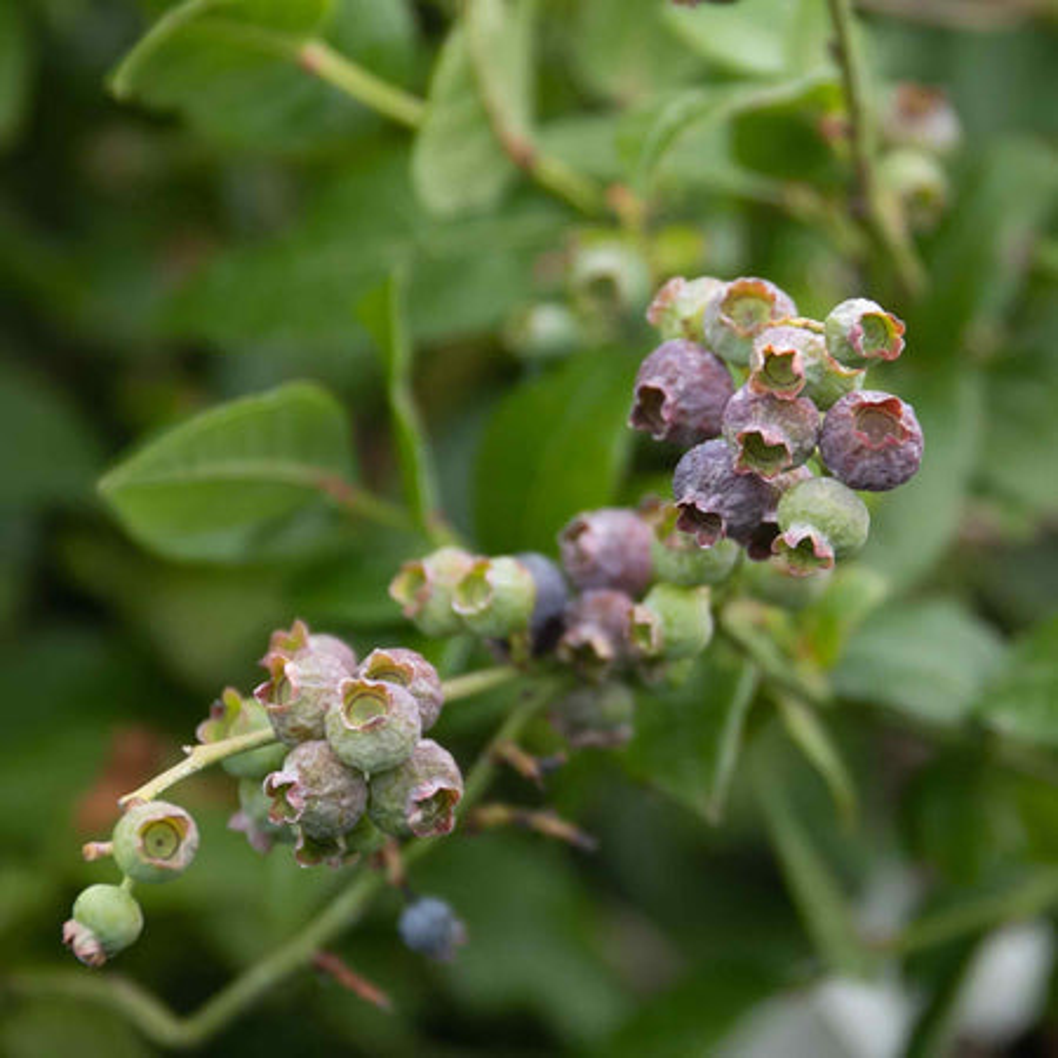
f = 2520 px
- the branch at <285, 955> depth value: 32.4 cm
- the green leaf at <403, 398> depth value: 36.9 cm
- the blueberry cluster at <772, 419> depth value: 26.9 cm
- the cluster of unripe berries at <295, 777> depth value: 27.0 cm
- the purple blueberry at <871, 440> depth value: 27.0 cm
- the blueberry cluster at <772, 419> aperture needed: 3.4 cm
